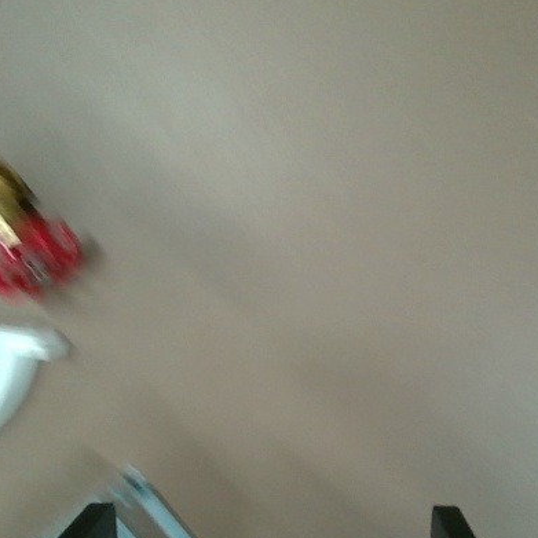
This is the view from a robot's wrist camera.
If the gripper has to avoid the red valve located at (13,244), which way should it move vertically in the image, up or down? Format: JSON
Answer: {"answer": "down"}
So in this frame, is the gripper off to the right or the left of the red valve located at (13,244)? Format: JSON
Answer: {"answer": "right"}
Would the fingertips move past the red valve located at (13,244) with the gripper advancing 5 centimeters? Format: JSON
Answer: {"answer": false}
